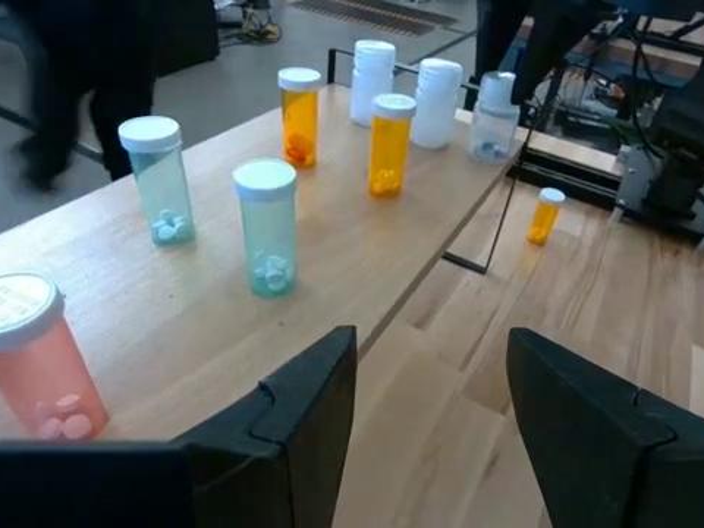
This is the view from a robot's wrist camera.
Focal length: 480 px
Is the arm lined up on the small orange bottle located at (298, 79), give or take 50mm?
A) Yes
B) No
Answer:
B) No
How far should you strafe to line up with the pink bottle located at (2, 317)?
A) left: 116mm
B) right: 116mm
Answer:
A) left: 116mm
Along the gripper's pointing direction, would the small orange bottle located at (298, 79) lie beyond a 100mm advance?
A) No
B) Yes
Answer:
B) Yes
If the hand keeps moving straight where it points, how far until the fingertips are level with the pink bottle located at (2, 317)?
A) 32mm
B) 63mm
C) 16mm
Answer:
C) 16mm
